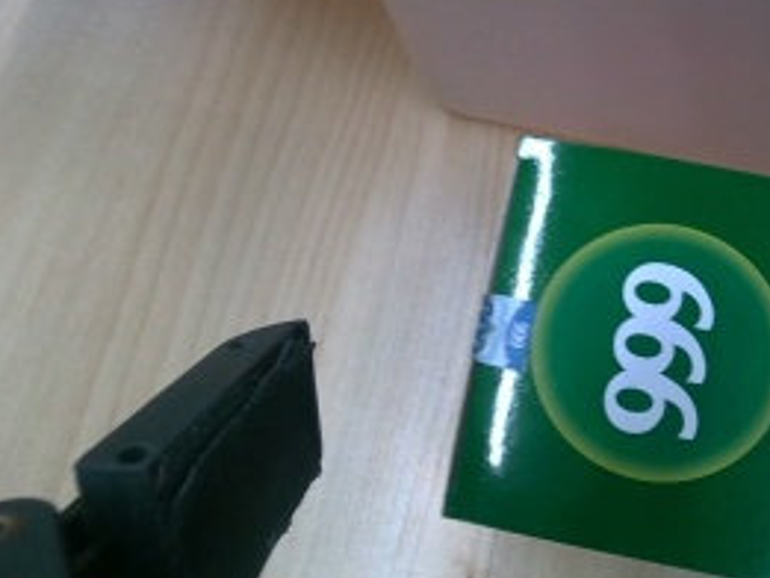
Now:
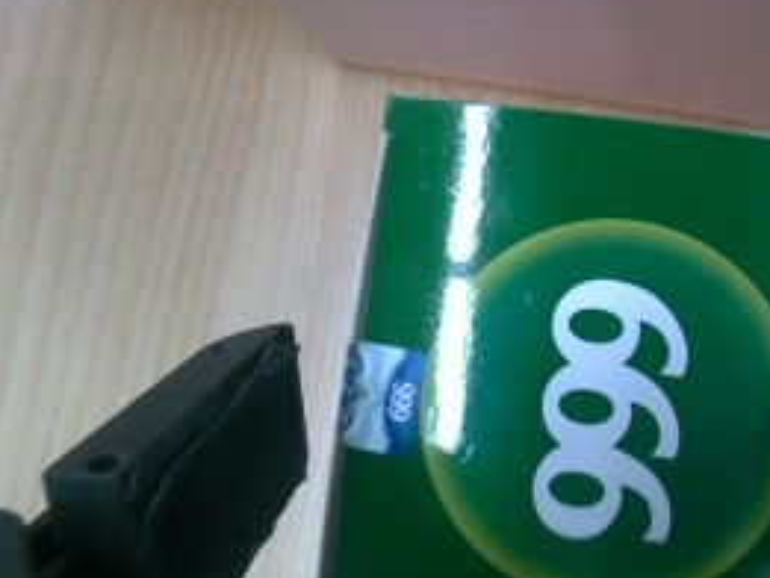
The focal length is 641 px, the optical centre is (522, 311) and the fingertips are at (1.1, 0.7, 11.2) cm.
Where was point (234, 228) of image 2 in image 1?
[358, 234]
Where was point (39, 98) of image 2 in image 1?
[217, 125]
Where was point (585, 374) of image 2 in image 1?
[644, 324]
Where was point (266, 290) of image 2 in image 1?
[378, 282]
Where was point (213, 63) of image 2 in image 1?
[352, 107]
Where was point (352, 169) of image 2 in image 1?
[453, 194]
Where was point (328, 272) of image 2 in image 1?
[429, 270]
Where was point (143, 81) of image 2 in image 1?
[296, 117]
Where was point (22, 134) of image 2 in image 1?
[201, 151]
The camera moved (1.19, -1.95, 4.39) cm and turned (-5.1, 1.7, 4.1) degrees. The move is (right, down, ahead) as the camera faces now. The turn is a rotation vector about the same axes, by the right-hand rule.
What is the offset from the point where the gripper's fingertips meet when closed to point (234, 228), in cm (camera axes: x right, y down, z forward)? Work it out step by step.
Same point in image 1: (358, 234)
Lens distortion: small
Without the rotation = (358, 234) rotated by (5.1, -1.7, -4.1) degrees = (328, 187)
Disparity in x = 328 - 234 = 94 px
Pixels from centre = 328 - 522 = -194 px
Depth = (focal length × move right - pixels from centre × move ahead) / disparity = (641 × 1.19 - (-194) × 4.39) / 94 = (762.79 - (-851.66)) / 94 = 1614.45 / 94 = 17.2 cm
Right of the camera = (x - centre x) × depth / focal length = (234 - 522) × 17.2 / 641 = -7.7 cm
Down from the camera = (y - centre y) × depth / focal length = (228 - 311) × 17.2 / 641 = -2.2 cm
From the fingertips = (right, down, depth) - fingertips = (-7.7, -2.2, 17.2) - (1.1, 0.7, 11.2) = (-8.8, -2.9, 6.0) cm
Between the fingers? no
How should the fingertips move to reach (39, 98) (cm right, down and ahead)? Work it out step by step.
Same point in image 1: (217, 125)
Lens distortion: small
Without the rotation = (217, 125) rotated by (5.1, -1.7, -4.1) degrees = (169, 82)
Disparity in x = 169 - 39 = 130 px
Pixels from centre = 169 - 522 = -353 px
Depth = (focal length × move right - pixels from centre × move ahead) / disparity = (641 × 1.19 - (-353) × 4.39) / 130 = (762.79 - (-1549.67)) / 130 = 2312.46 / 130 = 17.8 cm
Right of the camera ≈ -13.6 cm
Down from the camera ≈ -6.0 cm
From the fingertips = (right, down, depth) - fingertips = (-13.6, -6.0, 17.8) - (1.1, 0.7, 11.2) = (-14.7, -6.7, 6.6) cm
Between the fingers? no
